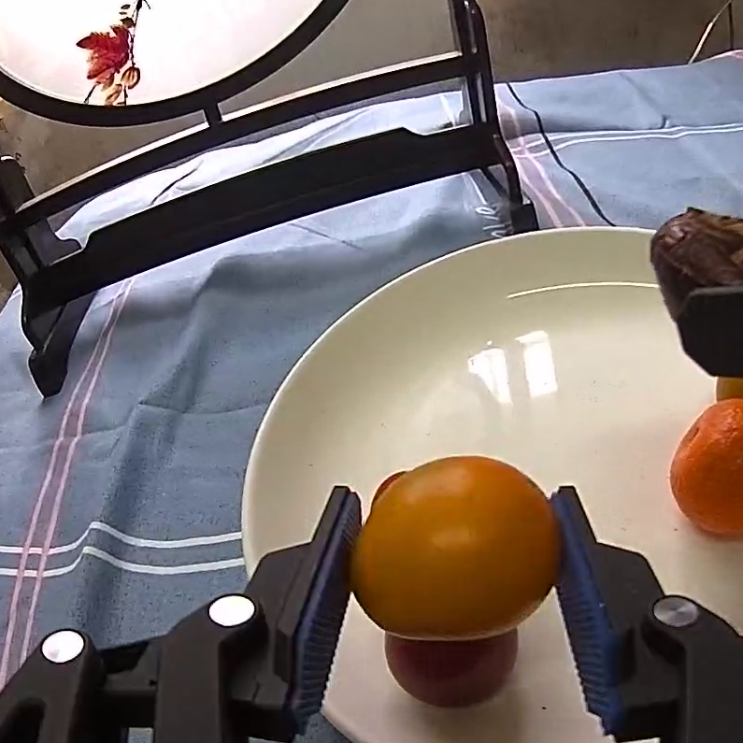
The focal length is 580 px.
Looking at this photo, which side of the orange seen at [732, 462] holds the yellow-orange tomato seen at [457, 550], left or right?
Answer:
left
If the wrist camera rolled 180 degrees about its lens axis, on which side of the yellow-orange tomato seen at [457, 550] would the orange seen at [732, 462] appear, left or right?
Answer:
left
